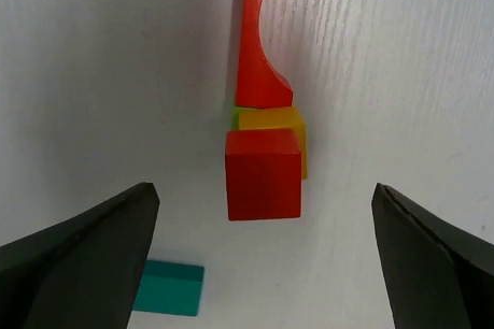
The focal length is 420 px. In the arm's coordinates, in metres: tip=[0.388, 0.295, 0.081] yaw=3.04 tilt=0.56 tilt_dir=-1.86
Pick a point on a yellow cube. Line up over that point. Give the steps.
Yellow cube: at (276, 117)
Going straight down, the gripper lands at: (264, 193)
Error right in the picture ≈ 0.007 m
Error up in the picture ≈ 0.019 m
Picture right, in the arm's axes = (cos(yaw), sin(yaw)) = (cos(3.04), sin(3.04)) = (-0.995, 0.101)
Picture up, in the arm's axes = (-sin(yaw), cos(yaw)) = (-0.101, -0.995)
Move = error right × picture right + error up × picture up = 0.007 × (-0.995, 0.101) + 0.019 × (-0.101, -0.995) = (-0.009, -0.018) m
Goal = tip + move = (0.388, 0.295) + (-0.009, -0.018) = (0.379, 0.277) m
Length of the move = √((-0.009)² + (-0.018)²) = 0.02012 m
Lined up already (within 0.02 m)? 0.02012 ≥ 0.02, so no
